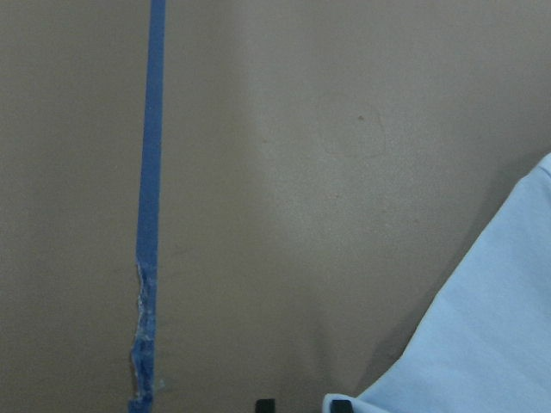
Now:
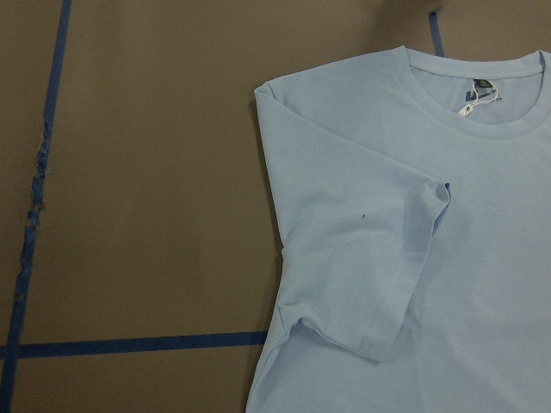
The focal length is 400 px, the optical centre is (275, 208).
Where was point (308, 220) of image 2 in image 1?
out of view
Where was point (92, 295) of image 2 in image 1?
out of view
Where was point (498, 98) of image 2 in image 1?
out of view
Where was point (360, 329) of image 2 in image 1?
out of view
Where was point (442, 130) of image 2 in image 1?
out of view
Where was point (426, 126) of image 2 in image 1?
out of view
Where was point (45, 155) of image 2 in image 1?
[148, 343]
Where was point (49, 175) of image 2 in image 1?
[161, 391]
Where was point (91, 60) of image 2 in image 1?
[211, 143]
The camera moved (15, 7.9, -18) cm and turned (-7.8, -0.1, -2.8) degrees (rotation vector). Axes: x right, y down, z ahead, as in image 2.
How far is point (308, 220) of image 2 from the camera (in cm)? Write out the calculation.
Same point in image 1: out of view, so can't triangulate
Depth by eye ≈ 35.1 cm
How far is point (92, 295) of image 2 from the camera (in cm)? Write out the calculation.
Same point in image 1: out of view, so can't triangulate
Depth by eye ≈ 32.0 cm
